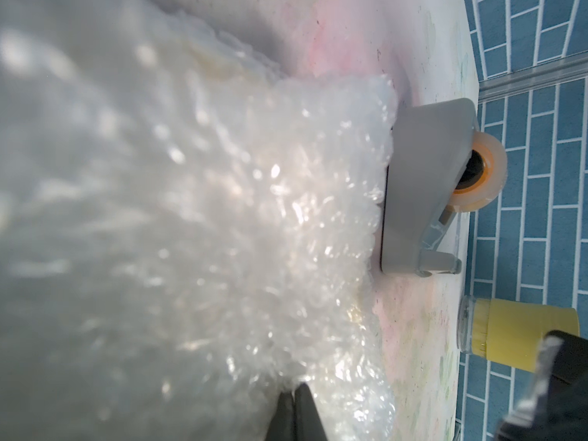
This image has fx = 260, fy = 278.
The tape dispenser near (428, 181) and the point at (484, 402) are 670 millimetres apart.
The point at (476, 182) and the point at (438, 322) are 227 millimetres apart.
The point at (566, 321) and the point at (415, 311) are 370 millimetres apart.
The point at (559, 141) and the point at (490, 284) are 312 millimetres apart.
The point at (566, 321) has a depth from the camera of 413 millimetres.
